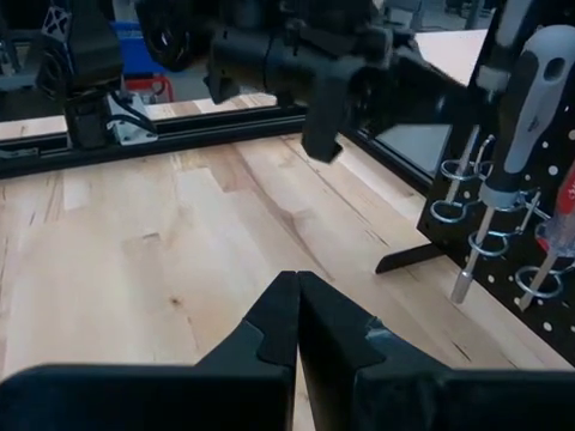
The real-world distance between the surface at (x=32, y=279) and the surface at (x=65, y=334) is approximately 7.6 cm.
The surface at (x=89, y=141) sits 47.5 cm from the camera.
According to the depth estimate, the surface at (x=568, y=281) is 25.6 cm from the camera.
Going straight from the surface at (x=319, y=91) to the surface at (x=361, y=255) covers 21.2 cm.
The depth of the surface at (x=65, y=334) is 28.6 cm.
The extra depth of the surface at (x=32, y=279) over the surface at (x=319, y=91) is 11.2 cm.
